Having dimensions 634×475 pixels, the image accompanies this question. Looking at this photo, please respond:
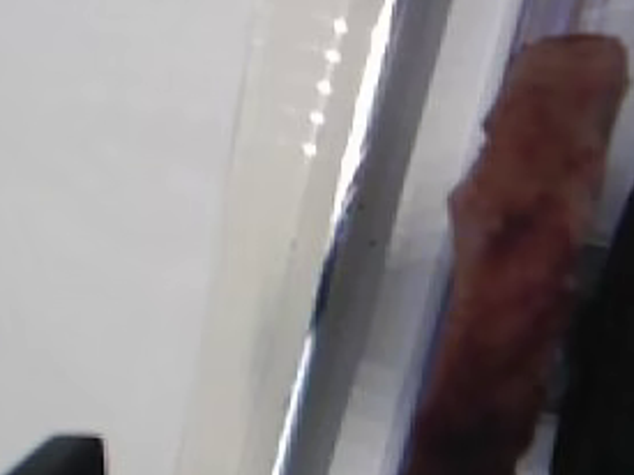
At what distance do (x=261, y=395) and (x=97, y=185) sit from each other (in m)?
0.052

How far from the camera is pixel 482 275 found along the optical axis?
0.120m

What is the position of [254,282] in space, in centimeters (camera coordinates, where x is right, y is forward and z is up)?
(-1.2, 21.8, -0.9)

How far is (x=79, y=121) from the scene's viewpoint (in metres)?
0.217

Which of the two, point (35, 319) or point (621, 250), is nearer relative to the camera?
point (621, 250)

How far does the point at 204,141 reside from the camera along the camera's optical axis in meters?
0.214

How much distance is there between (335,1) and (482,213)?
9.5 centimetres

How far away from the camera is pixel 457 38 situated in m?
0.207

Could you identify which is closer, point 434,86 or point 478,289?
point 478,289

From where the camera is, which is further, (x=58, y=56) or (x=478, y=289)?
(x=58, y=56)

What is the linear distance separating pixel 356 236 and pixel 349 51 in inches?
1.36

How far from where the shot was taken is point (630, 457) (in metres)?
0.109

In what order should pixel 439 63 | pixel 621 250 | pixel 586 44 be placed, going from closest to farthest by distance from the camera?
pixel 586 44, pixel 621 250, pixel 439 63

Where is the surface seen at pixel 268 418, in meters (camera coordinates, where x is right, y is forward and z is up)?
(-0.010, 0.221, -0.036)

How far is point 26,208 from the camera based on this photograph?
0.725 feet

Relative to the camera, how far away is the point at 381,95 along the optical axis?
20.9 cm

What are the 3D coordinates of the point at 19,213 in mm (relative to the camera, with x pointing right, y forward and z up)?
(-58, 221, 5)

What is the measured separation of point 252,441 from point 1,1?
3.80 inches

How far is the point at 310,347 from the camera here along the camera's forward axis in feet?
0.716

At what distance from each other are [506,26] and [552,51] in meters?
0.057

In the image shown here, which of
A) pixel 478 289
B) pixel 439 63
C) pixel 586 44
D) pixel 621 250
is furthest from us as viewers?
pixel 439 63

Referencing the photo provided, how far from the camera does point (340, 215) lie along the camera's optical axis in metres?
0.213

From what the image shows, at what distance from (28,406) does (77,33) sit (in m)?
0.075
